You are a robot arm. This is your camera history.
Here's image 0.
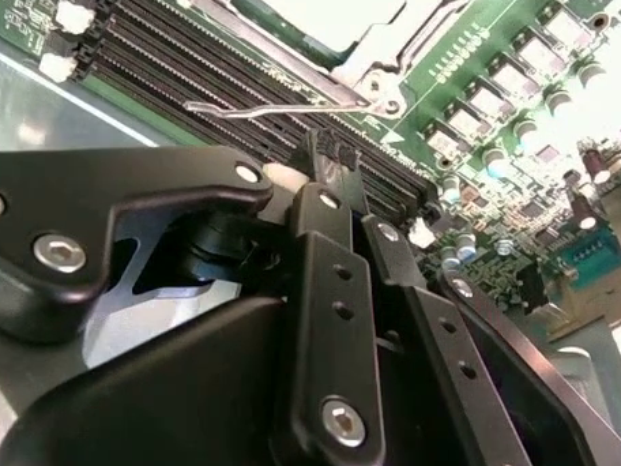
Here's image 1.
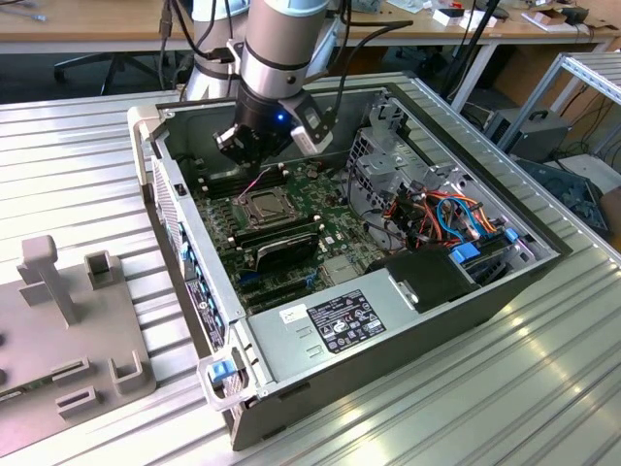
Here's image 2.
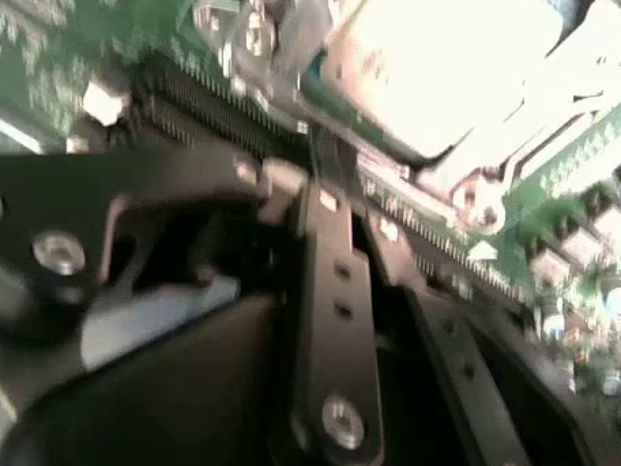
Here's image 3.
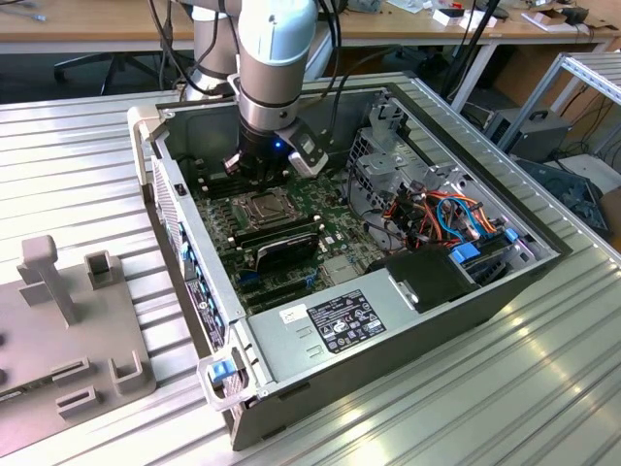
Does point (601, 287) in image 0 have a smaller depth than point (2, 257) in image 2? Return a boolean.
false

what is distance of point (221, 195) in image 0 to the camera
4.3 inches

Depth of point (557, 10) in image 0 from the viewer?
6.7 inches

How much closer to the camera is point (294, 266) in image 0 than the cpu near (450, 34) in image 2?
1.0 inches

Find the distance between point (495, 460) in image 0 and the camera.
3.0 inches

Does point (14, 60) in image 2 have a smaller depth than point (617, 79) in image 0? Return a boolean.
true

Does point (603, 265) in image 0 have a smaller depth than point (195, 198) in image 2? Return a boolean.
false

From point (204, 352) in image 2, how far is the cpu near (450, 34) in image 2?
3.6 inches

